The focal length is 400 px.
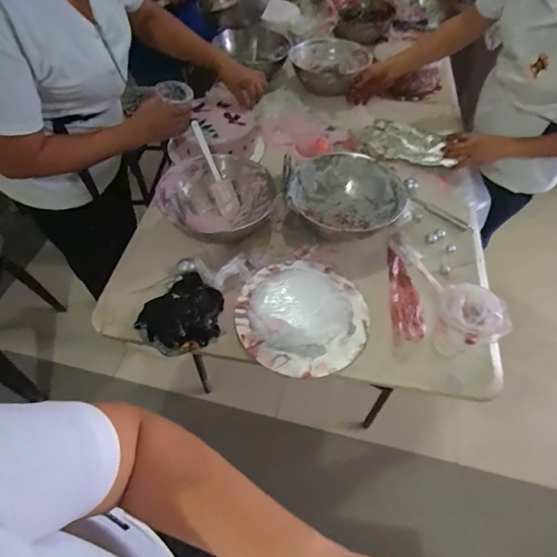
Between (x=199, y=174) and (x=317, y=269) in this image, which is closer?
(x=317, y=269)

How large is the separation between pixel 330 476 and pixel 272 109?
117.8cm

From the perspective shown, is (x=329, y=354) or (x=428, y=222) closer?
(x=329, y=354)

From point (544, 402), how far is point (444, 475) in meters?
0.432

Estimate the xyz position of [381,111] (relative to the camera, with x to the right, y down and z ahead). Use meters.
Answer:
(0.303, -0.494, 1.195)

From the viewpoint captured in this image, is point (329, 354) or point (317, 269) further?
point (317, 269)

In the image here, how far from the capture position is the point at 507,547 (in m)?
1.205

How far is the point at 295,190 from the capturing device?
88.2 cm

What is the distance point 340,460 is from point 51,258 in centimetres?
135.2

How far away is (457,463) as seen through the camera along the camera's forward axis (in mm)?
1327

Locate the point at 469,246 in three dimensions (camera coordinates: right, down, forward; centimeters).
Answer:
(40.5, -6.9, 85.9)

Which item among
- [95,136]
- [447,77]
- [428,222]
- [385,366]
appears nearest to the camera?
[385,366]

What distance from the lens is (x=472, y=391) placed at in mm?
687

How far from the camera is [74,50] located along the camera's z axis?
2.364ft

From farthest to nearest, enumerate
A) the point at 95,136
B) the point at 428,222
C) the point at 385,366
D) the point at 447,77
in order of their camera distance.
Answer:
the point at 447,77 > the point at 428,222 > the point at 95,136 > the point at 385,366

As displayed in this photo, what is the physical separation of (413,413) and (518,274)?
2.291 ft

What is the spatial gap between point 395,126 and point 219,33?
58.1cm

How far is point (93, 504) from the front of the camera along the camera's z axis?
0.309 meters

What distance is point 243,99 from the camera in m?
1.088

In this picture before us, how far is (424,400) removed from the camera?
1.362 meters

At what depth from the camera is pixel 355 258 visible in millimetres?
841

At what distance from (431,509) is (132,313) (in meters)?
1.156

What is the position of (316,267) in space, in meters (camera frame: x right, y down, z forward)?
(0.077, -0.022, 0.818)
